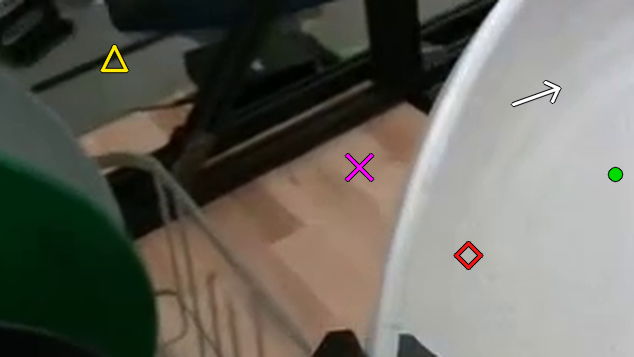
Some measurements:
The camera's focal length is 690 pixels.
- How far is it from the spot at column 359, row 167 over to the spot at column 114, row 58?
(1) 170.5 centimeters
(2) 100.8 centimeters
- (1)
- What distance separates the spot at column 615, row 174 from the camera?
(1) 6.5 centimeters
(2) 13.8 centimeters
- (2)
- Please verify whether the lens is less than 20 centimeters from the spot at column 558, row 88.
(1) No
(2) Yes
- (2)
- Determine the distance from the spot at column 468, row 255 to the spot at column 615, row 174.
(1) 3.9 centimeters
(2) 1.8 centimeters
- (1)
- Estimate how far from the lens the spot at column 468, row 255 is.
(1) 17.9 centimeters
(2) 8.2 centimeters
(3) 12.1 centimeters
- (3)
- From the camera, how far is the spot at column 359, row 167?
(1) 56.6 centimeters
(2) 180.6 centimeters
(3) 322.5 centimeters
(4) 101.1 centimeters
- (1)
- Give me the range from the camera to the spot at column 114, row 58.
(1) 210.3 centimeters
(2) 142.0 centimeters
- (1)
